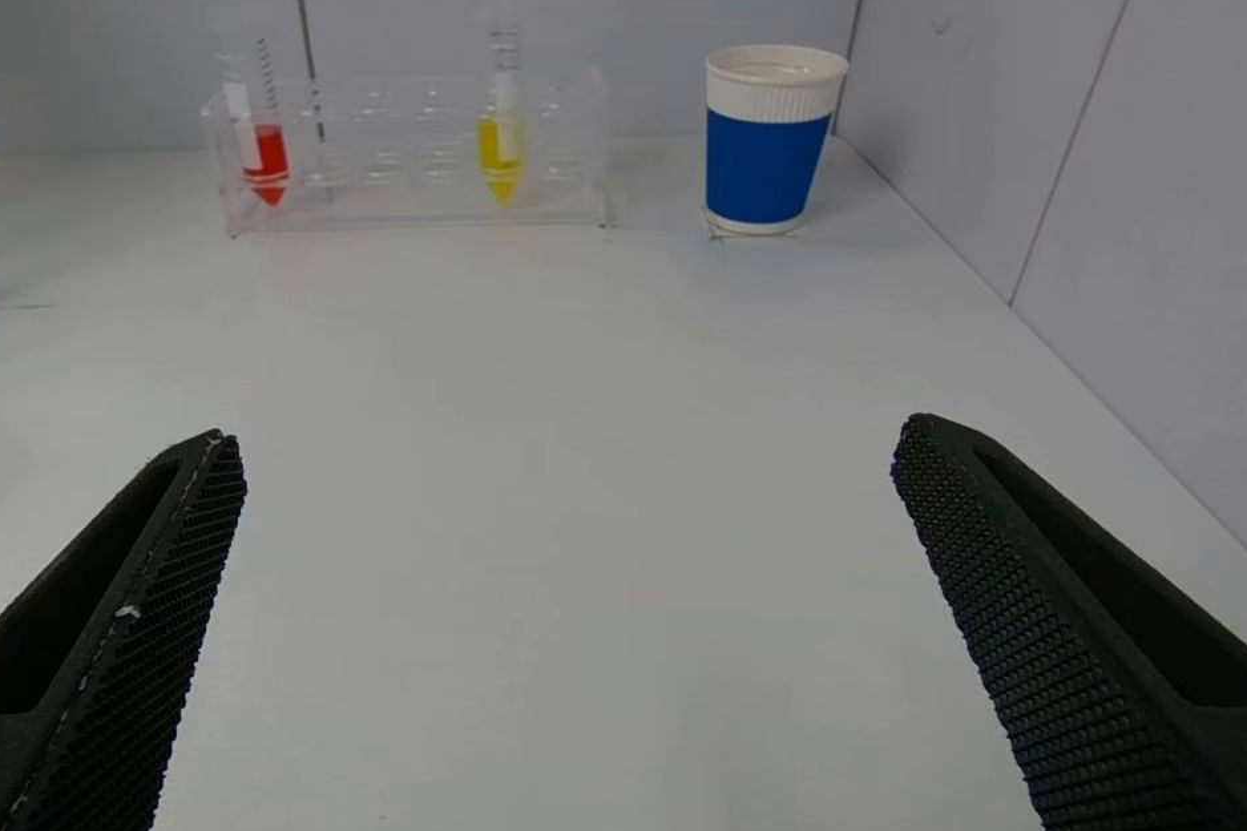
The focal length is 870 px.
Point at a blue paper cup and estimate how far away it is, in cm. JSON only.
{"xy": [777, 84], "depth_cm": 45.3}
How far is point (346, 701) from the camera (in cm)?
25.8
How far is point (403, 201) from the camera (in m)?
0.544
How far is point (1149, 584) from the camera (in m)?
0.086
